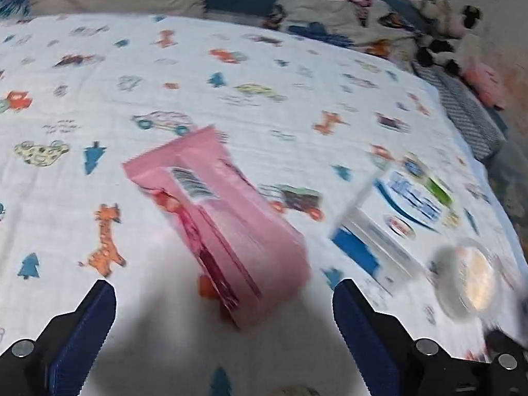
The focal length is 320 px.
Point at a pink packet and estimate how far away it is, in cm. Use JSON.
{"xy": [253, 256], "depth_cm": 17.1}
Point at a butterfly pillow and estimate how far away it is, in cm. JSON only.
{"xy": [319, 3], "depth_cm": 91.0}
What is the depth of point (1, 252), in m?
0.170
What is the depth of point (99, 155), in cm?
23.1
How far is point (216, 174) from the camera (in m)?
0.206
